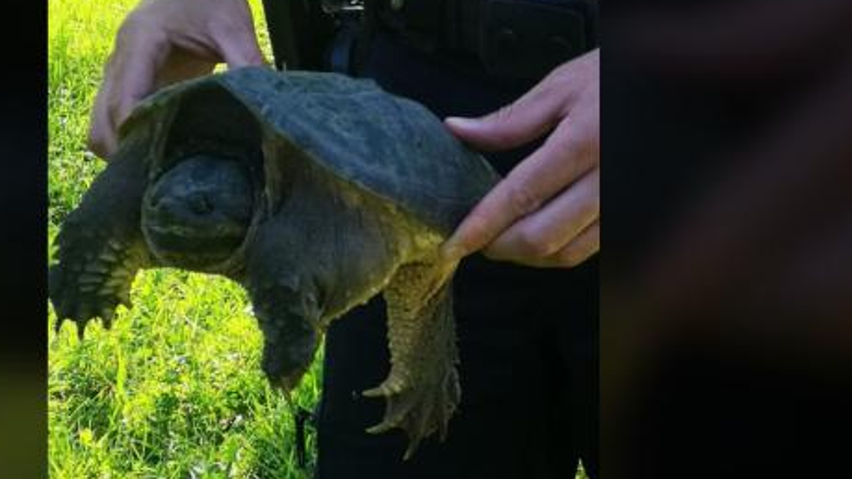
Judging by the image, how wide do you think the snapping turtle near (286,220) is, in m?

0.24

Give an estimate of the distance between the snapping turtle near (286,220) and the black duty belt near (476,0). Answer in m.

0.33

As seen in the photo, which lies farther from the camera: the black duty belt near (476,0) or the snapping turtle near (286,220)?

black duty belt

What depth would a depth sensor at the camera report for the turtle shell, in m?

1.29

